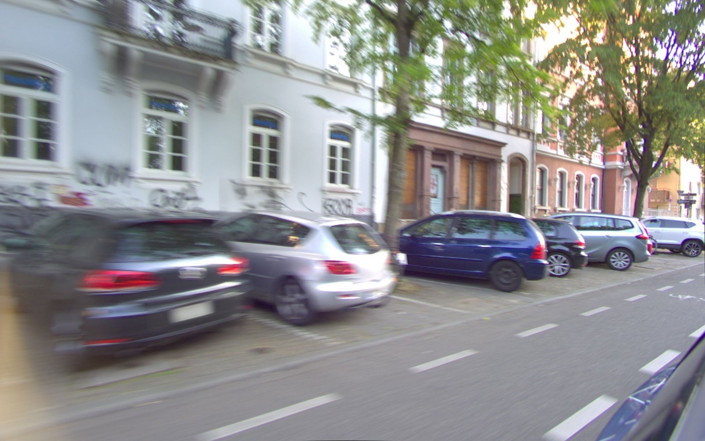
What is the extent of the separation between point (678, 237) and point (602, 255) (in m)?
8.03

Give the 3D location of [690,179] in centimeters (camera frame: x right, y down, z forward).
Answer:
(3360, -345, 3573)

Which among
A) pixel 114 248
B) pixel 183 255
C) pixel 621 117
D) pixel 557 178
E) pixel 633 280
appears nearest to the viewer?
pixel 114 248

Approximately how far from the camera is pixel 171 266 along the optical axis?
3.45 meters

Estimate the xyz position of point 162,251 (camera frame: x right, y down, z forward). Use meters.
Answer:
(-1.77, 0.32, 3.49)

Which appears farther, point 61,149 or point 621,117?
point 621,117

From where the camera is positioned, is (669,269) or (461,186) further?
(461,186)

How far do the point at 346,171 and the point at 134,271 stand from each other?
9635 mm

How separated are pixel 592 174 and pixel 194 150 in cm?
2401

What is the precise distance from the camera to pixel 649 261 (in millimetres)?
12935

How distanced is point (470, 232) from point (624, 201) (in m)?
23.0

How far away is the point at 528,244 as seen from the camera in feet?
23.9

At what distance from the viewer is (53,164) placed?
797 cm

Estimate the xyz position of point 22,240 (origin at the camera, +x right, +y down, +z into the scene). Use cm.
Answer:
(-401, 29, 449)

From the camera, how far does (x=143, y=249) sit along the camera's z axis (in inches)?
134

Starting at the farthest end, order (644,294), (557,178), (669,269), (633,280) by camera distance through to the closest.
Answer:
(557,178), (669,269), (633,280), (644,294)

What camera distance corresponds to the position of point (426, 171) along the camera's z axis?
1444 centimetres

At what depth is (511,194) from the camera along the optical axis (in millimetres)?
19613

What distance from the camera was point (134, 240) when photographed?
3347mm

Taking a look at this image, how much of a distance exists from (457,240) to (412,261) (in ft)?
3.55

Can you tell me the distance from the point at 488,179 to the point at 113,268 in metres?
16.8

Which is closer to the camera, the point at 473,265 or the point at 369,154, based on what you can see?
the point at 473,265

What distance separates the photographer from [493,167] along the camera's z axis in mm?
17381
